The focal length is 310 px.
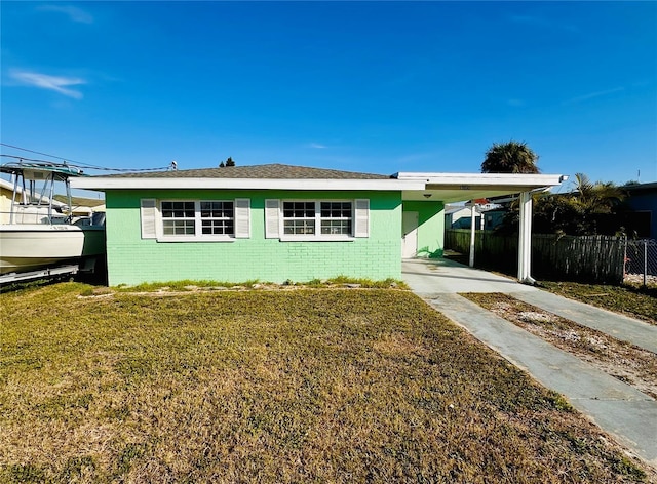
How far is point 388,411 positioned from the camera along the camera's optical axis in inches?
113

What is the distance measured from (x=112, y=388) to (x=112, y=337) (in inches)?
70.1

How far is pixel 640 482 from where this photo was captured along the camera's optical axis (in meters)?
2.07

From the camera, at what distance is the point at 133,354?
410 centimetres

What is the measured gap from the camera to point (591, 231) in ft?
37.9

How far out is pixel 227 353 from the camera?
4172 mm

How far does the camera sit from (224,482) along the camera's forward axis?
2.07 m

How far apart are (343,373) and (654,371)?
12.3 feet

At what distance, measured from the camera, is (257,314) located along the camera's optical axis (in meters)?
6.03

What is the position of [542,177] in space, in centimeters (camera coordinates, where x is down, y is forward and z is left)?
(-184, 900, -613)

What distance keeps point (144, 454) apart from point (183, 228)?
23.8ft

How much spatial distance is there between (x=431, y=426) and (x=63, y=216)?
10899mm

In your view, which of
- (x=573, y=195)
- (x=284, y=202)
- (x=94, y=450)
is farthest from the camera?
(x=573, y=195)

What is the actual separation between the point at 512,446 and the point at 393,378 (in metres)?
1.28

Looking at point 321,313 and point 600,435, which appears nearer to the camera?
point 600,435

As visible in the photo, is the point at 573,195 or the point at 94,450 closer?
the point at 94,450

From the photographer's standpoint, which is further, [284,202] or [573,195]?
[573,195]

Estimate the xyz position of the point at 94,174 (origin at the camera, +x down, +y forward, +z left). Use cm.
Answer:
(-176, 823, 611)

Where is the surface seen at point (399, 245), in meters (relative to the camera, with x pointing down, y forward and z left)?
(0.10, 9.12, -2.07)

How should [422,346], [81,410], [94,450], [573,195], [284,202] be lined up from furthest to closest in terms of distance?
[573,195] → [284,202] → [422,346] → [81,410] → [94,450]

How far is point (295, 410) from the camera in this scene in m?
2.86

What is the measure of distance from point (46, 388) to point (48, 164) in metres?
8.02

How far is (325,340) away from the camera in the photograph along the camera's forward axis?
15.2 feet
